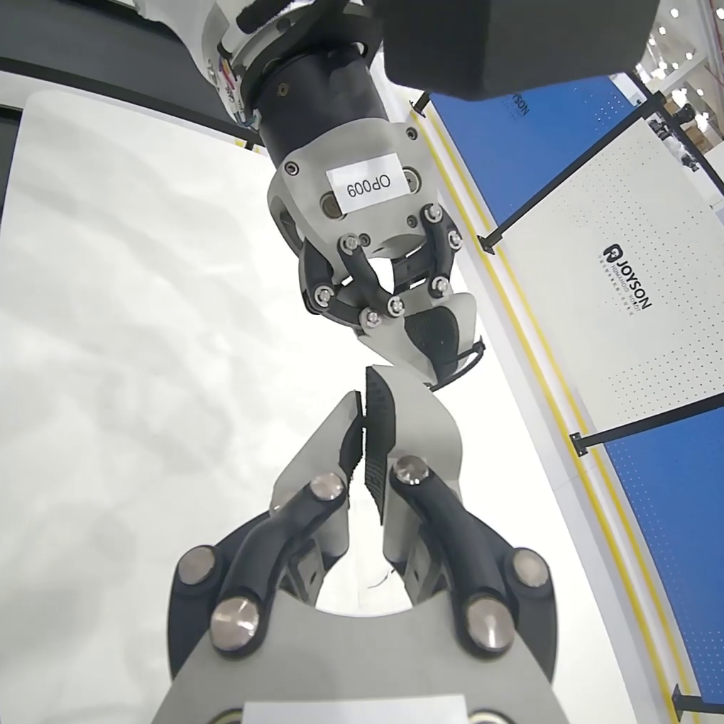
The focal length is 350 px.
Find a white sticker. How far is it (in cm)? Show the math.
Pixel: (376, 180)
Edge pixels: (361, 161), (375, 203)
Apparent size = sqrt((375 - 361)^2 + (203 - 161)^2) = 44 px
True size: about 1.8 cm
Depth = focal length * true size / apparent size = 350 * 1.8 / 44 = 14.3 cm
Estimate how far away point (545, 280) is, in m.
1.448
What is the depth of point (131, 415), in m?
0.237
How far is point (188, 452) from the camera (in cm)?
24.7
